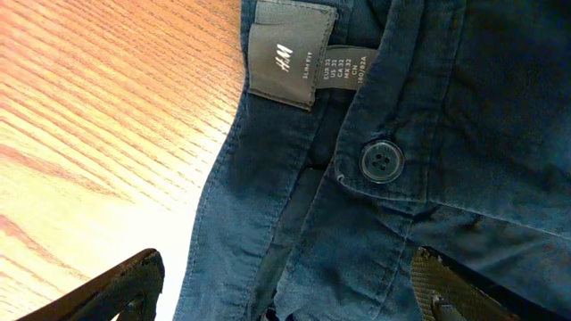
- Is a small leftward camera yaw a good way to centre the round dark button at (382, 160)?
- no
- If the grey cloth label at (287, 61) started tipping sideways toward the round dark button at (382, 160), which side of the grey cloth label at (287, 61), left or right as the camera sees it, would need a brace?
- right
